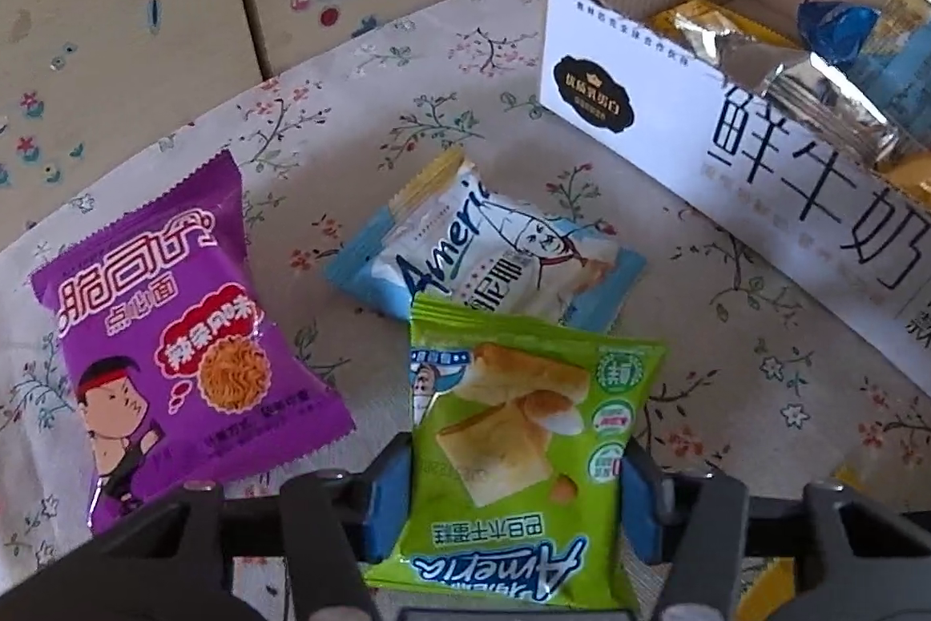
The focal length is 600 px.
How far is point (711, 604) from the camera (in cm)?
6.2
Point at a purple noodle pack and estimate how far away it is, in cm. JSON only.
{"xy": [178, 345], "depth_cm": 15.5}
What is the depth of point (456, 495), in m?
0.136
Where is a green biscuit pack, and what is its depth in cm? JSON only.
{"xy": [514, 433], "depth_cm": 14.2}
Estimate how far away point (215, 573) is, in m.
0.066
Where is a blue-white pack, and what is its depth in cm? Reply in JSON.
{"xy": [499, 247], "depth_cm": 19.9}
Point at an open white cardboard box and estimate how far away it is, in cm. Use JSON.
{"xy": [803, 167], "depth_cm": 17.3}
